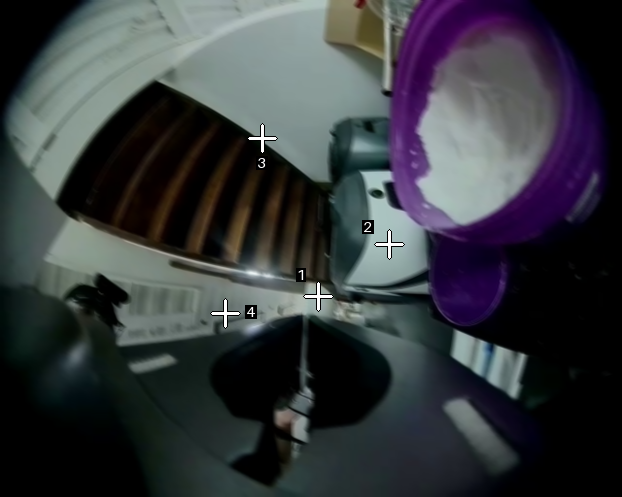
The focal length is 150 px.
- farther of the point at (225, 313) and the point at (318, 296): the point at (225, 313)
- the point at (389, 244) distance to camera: 44 cm
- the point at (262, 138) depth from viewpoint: 125 cm
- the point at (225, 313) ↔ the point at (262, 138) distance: 229 cm
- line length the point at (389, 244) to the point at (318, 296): 40 cm
